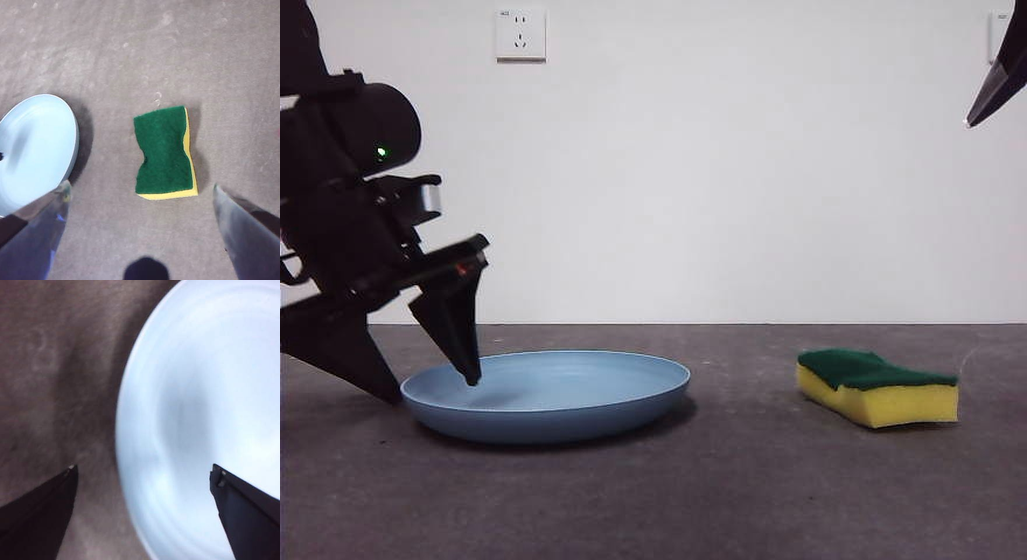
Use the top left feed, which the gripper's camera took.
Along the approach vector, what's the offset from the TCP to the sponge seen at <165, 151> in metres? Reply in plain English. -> 0.156 m.
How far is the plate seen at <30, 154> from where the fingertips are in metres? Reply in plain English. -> Around 0.358 m, I'd say.
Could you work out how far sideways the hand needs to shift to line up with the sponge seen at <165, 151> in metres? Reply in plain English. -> Best guess: 0.026 m right.
